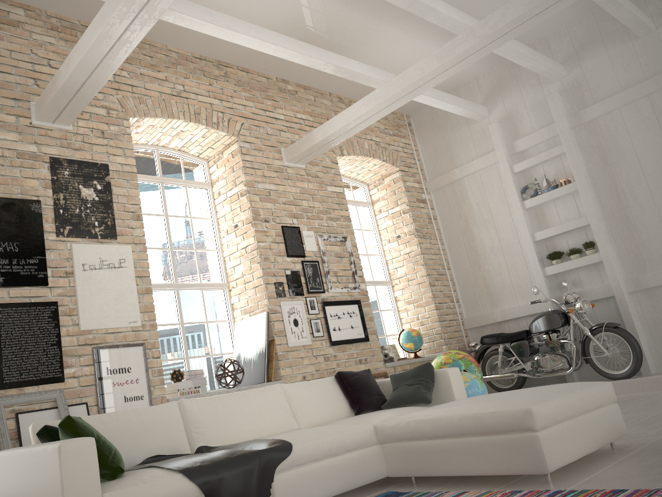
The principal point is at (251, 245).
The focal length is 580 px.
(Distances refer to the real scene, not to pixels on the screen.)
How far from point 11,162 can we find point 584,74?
23.4 ft

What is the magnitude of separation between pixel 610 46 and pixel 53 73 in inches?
267

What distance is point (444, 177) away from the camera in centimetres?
906

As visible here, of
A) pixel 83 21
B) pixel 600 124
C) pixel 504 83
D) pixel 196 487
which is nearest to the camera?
pixel 196 487

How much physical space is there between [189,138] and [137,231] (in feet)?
5.70

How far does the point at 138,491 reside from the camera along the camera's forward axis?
106 inches

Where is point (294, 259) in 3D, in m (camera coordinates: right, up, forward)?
(0.51, -0.17, 6.88)

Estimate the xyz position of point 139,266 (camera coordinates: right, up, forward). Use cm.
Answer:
(-107, -21, 554)

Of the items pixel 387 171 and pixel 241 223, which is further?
pixel 387 171

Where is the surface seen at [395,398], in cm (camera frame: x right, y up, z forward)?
(113, -120, 450)

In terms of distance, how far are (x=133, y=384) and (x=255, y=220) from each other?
2.43 metres

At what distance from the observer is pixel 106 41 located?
439cm

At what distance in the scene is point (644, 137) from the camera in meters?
7.03

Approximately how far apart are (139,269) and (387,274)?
4751 millimetres

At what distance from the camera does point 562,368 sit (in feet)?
23.7

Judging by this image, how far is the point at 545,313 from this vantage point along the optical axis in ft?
24.3

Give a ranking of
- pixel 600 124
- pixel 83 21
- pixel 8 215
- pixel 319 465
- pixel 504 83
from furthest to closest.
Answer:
pixel 504 83 → pixel 600 124 → pixel 83 21 → pixel 8 215 → pixel 319 465

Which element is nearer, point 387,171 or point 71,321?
point 71,321

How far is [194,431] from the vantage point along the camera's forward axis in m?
3.84

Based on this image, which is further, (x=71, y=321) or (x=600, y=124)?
(x=600, y=124)

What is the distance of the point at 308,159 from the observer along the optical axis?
289 inches

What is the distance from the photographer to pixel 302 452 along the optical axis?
3.37 metres

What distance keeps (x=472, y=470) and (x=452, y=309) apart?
5689mm
